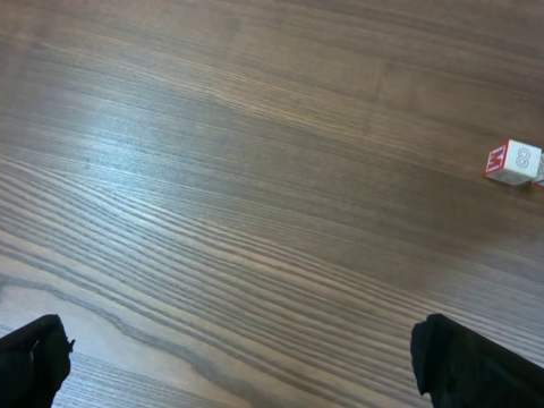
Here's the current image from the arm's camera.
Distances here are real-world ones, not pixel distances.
If I drew a straight line from the point at (478, 303) to the point at (494, 200), how long would it be? Approx. 10.2 cm
What's the straight distance from the point at (519, 159) over to the point at (359, 232)? Approx. 15.9 cm
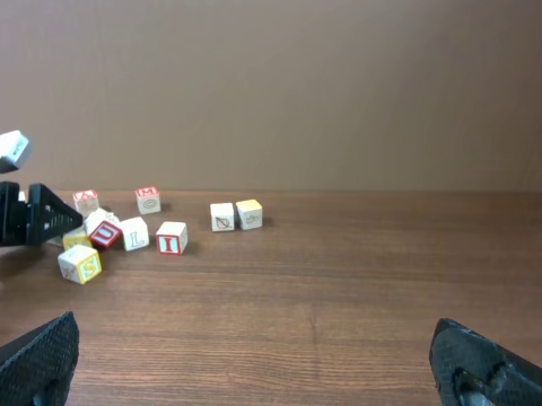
If I drew a straight line from the point at (193, 131) to the point at (445, 123), how long would it be? Approx. 40.8 cm
What's the straight distance from the point at (181, 65) over to the point at (17, 371)? Approx. 54.0 cm
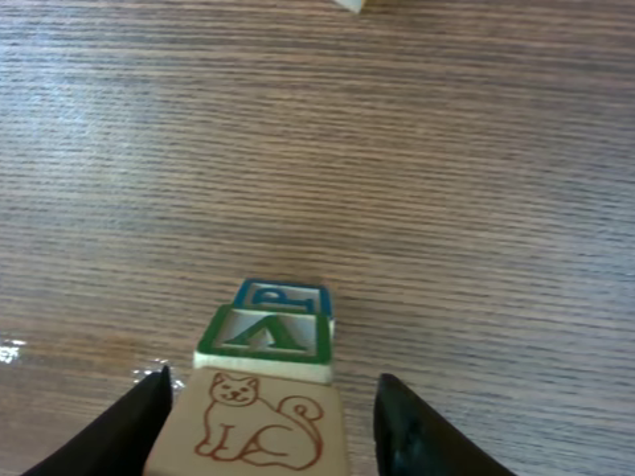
If I drew a straight line from the point at (3, 304) to the point at (131, 147), how long would it be? Approx. 7.9 cm
What's the straight distance from the point at (527, 195) over to the point at (605, 406)? Approx. 7.9 cm
